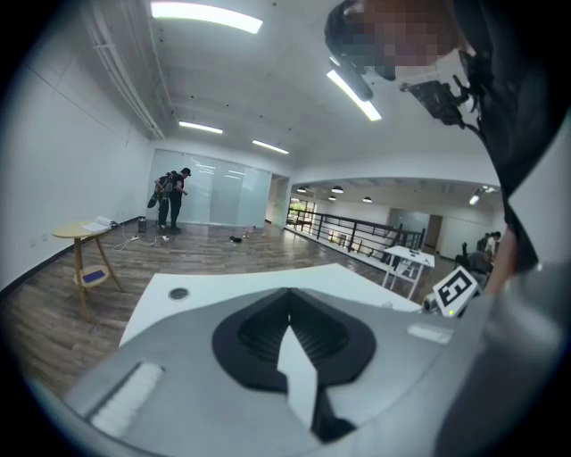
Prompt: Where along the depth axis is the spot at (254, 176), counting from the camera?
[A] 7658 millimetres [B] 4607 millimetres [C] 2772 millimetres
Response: B

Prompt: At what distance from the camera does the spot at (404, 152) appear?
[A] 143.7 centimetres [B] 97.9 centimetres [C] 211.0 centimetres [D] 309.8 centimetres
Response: C

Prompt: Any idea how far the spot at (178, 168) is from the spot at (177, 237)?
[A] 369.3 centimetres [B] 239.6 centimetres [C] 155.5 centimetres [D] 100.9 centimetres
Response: B

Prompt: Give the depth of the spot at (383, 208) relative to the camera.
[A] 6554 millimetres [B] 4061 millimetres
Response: B

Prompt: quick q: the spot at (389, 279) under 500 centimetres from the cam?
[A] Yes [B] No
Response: A

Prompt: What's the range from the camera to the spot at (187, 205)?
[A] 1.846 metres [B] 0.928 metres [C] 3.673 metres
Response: C

